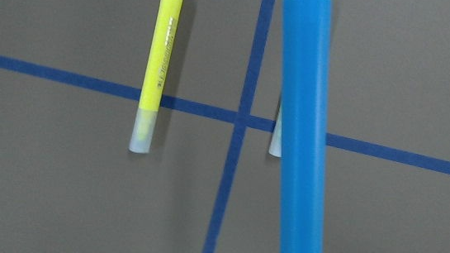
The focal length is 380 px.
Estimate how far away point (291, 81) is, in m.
0.107
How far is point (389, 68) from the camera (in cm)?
29.5
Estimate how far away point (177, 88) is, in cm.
30.4
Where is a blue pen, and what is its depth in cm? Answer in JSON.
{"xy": [307, 1], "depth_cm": 10.1}
